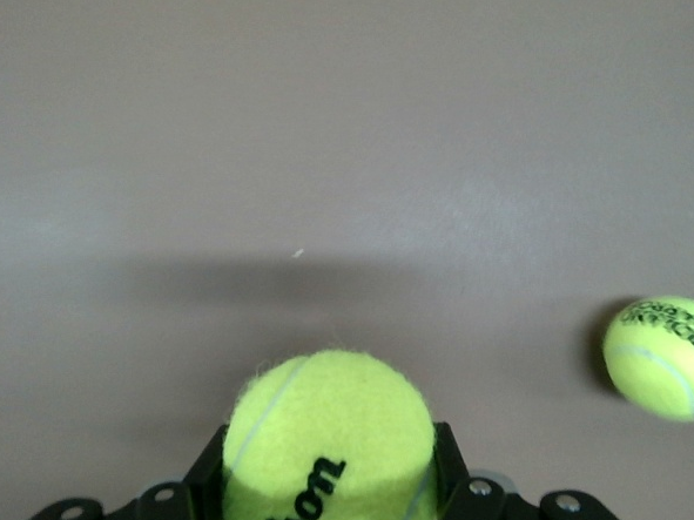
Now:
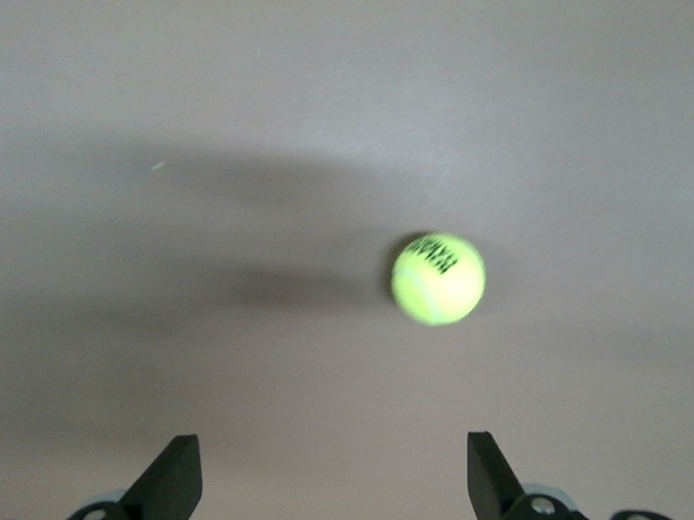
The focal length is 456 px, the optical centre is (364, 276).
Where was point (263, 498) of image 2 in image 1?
out of view
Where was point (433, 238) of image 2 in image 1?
[658, 304]
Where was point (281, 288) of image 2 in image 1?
[452, 387]
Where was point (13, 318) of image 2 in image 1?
[133, 453]
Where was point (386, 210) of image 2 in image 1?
[576, 275]
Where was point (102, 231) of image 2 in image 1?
[235, 338]
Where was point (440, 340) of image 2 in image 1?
[669, 438]
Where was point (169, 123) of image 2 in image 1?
[309, 204]
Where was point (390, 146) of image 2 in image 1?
[571, 197]
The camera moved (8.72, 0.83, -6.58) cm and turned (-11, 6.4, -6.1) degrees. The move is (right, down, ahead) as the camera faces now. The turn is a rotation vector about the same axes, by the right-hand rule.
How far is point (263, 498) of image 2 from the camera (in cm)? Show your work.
In image 1: out of view, so can't triangulate
Depth ≈ 41.9 cm
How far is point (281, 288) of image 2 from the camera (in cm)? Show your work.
In image 1: (452, 387)
Lens distortion: small
With the camera's turn undone = (452, 387) rotated by (11, -6.4, 6.1) degrees = (391, 302)
Shift in x = 391 - 281 = 110 px
Pixels from centre = 391 - 364 = 27 px
Depth = (focal length × move right - pixels from centre × move ahead) / shift = (456 × 8.72 - 27 × (-6.58)) / 110 = (3976.32 - (-177.66)) / 110 = 4153.98 / 110 = 37.8 cm
